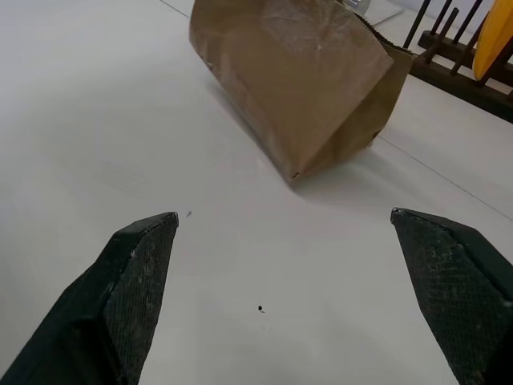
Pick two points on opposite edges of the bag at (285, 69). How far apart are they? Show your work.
True span: about 12.6 cm
Endpoints: (236, 104), (359, 18)
Apparent span = sqrt((359 - 236)^2 + (104 - 18)^2) = 150 px
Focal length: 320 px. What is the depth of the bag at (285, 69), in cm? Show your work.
Distance = focal length * true span / apparent span = 320 * 12.6 / 150 = 26.9 cm
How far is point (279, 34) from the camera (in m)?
0.262
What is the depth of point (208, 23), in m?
0.297
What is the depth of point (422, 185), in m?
0.307
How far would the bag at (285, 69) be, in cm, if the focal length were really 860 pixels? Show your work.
Distance = focal length * true span / apparent span = 860 * 12.6 / 150 = 72.2 cm
